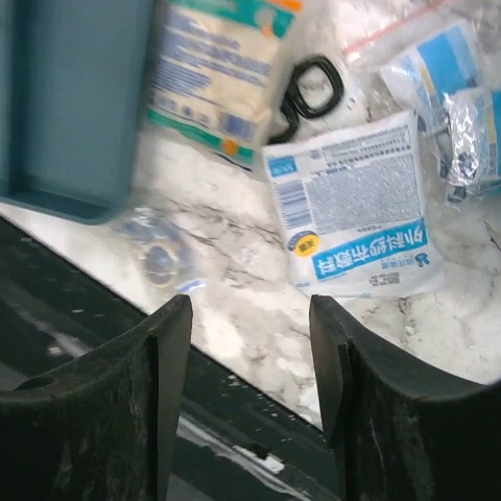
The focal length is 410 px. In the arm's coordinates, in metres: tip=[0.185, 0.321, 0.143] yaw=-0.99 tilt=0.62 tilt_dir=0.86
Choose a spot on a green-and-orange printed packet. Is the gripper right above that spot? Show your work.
Green-and-orange printed packet: at (215, 73)
Spot straight below the gripper: (290, 230)
Error right in the image ≈ -0.041 m
Error up in the image ≈ 0.090 m
Image right, in the arm's axes = (cos(yaw), sin(yaw)) = (cos(-0.99), sin(-0.99)) = (0.549, -0.836)
Image up, in the arm's axes = (-sin(yaw), cos(yaw)) = (0.836, 0.549)
Move = error right * image right + error up * image up = -0.041 * (0.549, -0.836) + 0.090 * (0.836, 0.549) = (0.053, 0.084) m
New position = tip + move = (0.185, 0.321) + (0.053, 0.084) = (0.238, 0.405) m
Length of the move = sqrt(0.053^2 + 0.084^2) = 0.099 m
Lined up (within 0.02 m)? 0.099 >= 0.02, so no
